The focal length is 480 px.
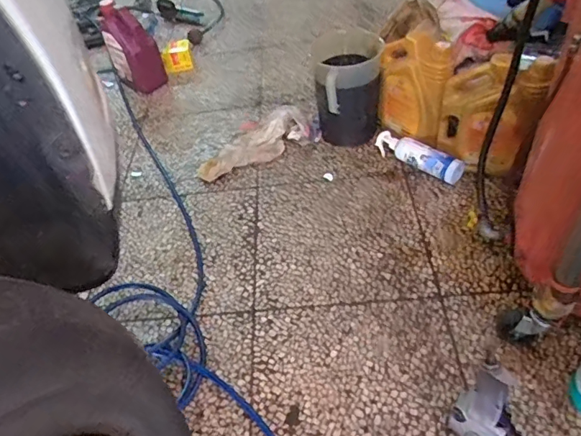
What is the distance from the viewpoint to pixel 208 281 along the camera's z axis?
1.076 meters

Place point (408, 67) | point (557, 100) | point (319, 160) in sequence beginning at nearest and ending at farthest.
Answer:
1. point (557, 100)
2. point (408, 67)
3. point (319, 160)

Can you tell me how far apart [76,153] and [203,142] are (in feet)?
3.503

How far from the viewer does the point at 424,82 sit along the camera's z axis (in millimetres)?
1157

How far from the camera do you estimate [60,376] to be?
292 mm

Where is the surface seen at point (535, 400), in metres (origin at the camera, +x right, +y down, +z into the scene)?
(0.421, 0.314, 0.841)

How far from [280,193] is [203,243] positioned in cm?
23.9

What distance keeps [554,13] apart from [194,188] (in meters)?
0.989

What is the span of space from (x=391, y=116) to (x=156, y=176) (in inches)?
25.85

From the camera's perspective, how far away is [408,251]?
3.538 feet

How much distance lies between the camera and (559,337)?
0.906m

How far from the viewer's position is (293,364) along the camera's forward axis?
924mm

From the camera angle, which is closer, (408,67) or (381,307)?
(381,307)

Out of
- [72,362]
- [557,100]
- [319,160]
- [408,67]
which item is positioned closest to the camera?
[72,362]

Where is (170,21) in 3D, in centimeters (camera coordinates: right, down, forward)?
(-47.8, -78.1, 191.3)

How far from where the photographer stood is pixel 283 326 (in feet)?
3.218

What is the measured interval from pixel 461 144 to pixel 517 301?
1.377ft

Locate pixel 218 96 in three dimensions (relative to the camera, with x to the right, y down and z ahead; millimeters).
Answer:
(-230, -389, 1546)

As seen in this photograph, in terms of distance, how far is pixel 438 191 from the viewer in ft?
3.913

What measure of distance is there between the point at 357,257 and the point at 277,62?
89.1cm

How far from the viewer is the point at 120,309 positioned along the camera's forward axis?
103.1cm

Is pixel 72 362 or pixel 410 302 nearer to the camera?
pixel 72 362
